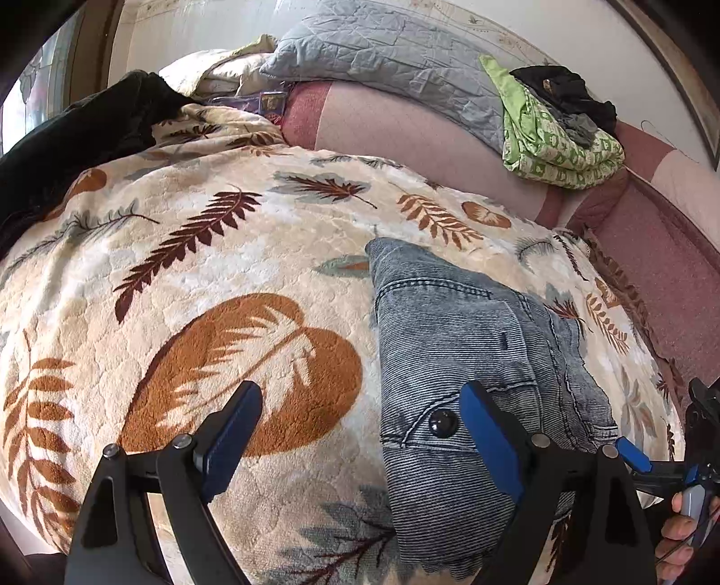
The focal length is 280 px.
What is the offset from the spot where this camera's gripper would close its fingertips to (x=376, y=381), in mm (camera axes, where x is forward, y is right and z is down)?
(42, 12, 11)

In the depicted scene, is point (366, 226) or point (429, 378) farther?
point (366, 226)

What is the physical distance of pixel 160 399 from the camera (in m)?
0.117

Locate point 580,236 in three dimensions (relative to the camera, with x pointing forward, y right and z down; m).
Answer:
(0.607, 0.662, -0.216)

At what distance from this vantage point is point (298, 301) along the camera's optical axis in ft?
0.660

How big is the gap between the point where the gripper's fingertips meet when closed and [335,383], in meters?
0.035

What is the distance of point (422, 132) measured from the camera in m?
0.525

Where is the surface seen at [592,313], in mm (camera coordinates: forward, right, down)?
(354, 410, 8)

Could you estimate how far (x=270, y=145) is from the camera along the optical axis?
0.466m

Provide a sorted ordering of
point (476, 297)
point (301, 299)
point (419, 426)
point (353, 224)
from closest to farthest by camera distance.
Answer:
point (419, 426) < point (476, 297) < point (301, 299) < point (353, 224)

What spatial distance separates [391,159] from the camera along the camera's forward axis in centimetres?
55.6

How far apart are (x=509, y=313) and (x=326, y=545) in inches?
6.68

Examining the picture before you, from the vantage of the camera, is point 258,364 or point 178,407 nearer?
point 178,407

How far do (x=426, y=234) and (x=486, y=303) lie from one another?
19.2cm

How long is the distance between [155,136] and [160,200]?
14.14 inches

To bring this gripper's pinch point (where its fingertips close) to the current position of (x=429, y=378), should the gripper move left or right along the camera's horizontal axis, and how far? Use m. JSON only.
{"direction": "right", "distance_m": 0.035}

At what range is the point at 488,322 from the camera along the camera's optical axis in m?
0.155

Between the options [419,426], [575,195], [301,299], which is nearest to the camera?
[419,426]

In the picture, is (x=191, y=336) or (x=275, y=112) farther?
(x=275, y=112)

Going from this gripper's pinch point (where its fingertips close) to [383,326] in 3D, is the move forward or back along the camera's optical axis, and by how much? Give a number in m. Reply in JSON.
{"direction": "forward", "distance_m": 0.036}

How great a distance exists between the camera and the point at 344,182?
394 mm

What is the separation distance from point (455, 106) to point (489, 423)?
663 millimetres

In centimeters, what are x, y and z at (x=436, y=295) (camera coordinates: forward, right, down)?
(17.3, 5.0, -0.9)

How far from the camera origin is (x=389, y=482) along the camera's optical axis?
111mm

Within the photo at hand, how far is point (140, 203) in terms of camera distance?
211mm

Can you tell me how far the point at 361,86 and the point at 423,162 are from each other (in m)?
0.237

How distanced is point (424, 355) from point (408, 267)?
0.074m
